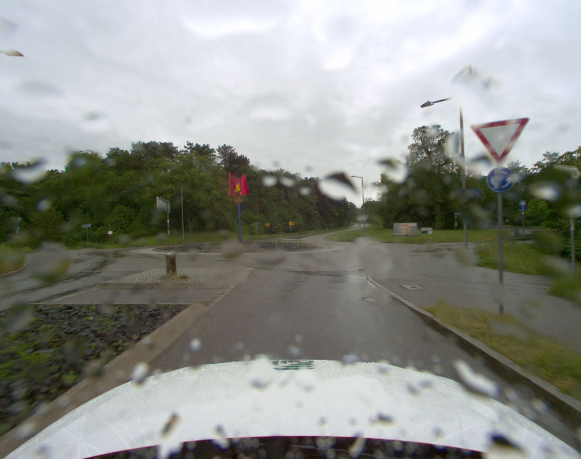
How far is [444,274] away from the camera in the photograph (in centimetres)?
1210

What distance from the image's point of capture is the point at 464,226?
230 ft

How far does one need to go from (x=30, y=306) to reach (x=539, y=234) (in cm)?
2595

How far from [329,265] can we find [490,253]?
342 inches

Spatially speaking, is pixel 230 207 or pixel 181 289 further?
pixel 230 207

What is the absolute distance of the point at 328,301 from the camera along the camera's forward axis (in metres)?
7.55

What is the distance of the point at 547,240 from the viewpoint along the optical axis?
20.3 meters

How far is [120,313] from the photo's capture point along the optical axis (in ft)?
18.9

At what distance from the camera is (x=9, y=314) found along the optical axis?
5556 millimetres

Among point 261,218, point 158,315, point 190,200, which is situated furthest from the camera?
point 261,218

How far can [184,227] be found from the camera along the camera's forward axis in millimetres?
56961

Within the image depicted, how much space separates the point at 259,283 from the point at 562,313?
7307 millimetres

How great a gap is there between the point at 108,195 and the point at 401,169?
59.4 metres

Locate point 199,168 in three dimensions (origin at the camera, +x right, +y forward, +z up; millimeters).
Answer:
(-17149, 61902, 11165)

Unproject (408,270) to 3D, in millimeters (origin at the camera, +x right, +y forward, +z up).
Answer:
(4619, 13103, -1578)

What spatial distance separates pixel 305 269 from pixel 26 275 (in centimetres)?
1128

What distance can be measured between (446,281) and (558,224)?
14.9 metres

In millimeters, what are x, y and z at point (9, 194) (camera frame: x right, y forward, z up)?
(-50181, 58215, 6107)

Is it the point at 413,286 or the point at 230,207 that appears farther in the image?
the point at 230,207

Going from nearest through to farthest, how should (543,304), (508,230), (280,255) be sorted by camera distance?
(543,304), (280,255), (508,230)

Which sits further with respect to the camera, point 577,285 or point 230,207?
point 230,207

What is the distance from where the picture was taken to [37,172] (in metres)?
71.6

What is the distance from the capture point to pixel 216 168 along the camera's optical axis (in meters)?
61.3
